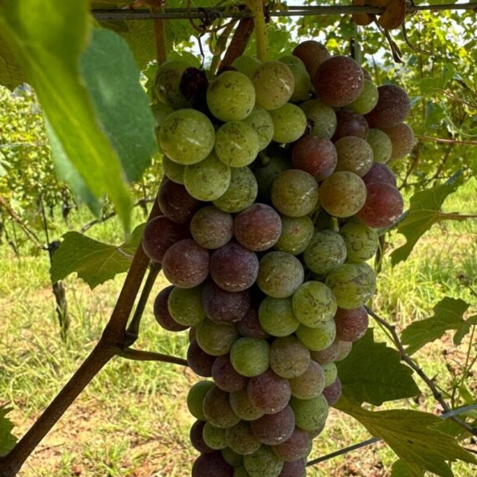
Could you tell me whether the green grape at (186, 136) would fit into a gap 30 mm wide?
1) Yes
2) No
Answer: 1) Yes
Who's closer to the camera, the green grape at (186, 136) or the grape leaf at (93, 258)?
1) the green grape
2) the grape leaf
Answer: 1) the green grape
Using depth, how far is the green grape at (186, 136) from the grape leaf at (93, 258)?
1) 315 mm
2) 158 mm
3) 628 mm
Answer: 2) 158 mm
